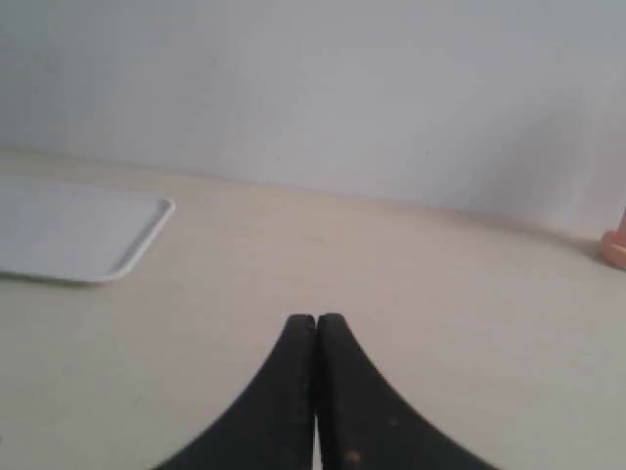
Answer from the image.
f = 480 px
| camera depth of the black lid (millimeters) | not in this picture |
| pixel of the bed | not found |
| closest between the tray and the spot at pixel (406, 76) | tray |
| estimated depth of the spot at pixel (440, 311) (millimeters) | 484 |
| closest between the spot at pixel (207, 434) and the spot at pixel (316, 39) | spot at pixel (207, 434) |
